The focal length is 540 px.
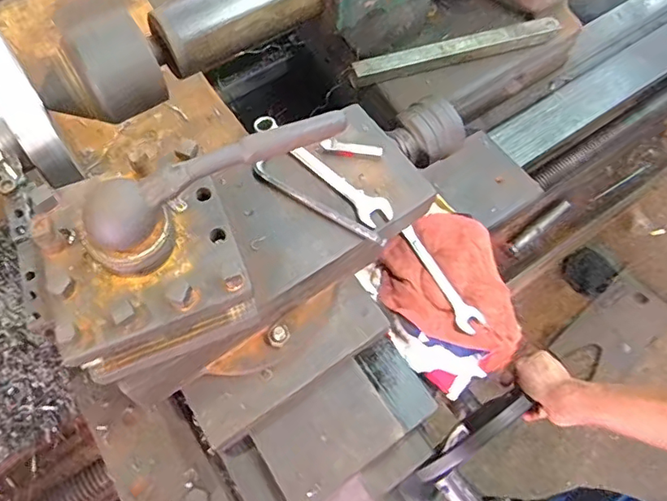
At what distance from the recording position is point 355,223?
0.498 meters

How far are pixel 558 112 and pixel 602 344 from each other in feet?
3.135

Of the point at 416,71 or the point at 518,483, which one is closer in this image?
the point at 416,71

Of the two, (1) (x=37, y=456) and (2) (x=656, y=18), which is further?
(2) (x=656, y=18)

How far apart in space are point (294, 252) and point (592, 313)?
4.341 ft

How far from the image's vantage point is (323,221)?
50.2 cm

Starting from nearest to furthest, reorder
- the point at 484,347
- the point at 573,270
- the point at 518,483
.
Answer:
the point at 484,347 → the point at 518,483 → the point at 573,270

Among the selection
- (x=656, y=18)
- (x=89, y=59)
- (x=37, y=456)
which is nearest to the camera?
(x=89, y=59)

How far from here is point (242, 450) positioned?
0.558 metres

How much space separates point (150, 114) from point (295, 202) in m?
0.257

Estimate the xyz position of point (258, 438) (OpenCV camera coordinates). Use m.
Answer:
(-0.074, 0.178, 0.533)

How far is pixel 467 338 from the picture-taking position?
60.0 cm

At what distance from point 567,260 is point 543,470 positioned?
0.558 m

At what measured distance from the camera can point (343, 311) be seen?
1.815 ft

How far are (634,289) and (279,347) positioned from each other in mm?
1405

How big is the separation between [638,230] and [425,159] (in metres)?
1.380

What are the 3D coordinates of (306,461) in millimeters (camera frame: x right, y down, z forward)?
(-28, 197, 534)

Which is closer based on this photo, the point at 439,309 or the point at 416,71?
the point at 439,309

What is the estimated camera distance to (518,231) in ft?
3.953

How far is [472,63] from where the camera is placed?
0.715m

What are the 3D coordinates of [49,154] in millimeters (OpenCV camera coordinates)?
(-244, -82, 435)

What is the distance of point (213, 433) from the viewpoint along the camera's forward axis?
50.8 cm

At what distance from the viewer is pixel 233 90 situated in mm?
777
